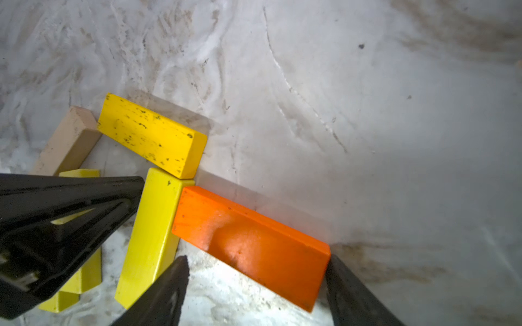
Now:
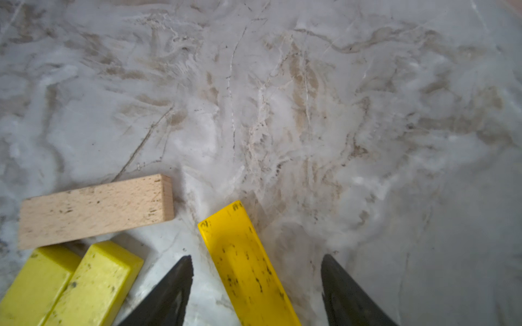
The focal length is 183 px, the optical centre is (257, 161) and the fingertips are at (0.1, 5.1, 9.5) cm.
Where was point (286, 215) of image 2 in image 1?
[162, 67]
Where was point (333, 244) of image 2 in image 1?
[201, 58]
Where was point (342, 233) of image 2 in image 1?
[205, 42]
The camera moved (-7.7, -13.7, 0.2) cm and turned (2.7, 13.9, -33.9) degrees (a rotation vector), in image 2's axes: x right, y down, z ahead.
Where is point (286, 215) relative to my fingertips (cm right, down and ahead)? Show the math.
Same point in image 1: (162, 67)
Lens distortion: small
Corrected for the turn = (162, 67) rotated by (-2.7, -13.9, 33.9) degrees = (182, 13)
Disparity in y = 13 − 215 = -202 px
Pixels from centre = 13 − 161 = -148 px
Depth = (focal length × move down − pixels from centre × move ahead) ÷ disparity = (183 × (-13.7) − (-148) × 0.2) ÷ (-202) = (-2507.1 − (-29.6)) ÷ (-202) = -2477.5 ÷ (-202) = 12.3 cm
Right of the camera ≈ 2.0 cm
Down from the camera ≈ 3.3 cm
From the fingertips = (right, down, depth) − fingertips = (2.0, 3.3, 12.3) − (0.1, 5.1, 9.5) = (1.9, -1.8, 2.8) cm
Would closing now pinch that exact spot? no
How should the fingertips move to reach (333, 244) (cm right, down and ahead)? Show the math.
Same point in image 1: (201, 58)
Lens distortion: small
Corrected for the turn = (201, 58) rotated by (-2.7, -13.9, 33.9) degrees = (223, 36)
Disparity in y = 36 − 244 = -208 px
Pixels from centre = 36 − 161 = -125 px
Depth = (focal length × move down − pixels from centre × move ahead) ÷ disparity = (183 × (-13.7) − (-125) × 0.2) ÷ (-208) = (-2507.1 − (-25)) ÷ (-208) = -2482.1 ÷ (-208) = 11.9 cm
Right of the camera ≈ 5.0 cm
Down from the camera ≈ 5.0 cm
From the fingertips = (right, down, depth) − fingertips = (5.0, 5.0, 11.9) − (0.1, 5.1, 9.5) = (4.9, -0.1, 2.4) cm
Would closing now pinch that exact spot? no
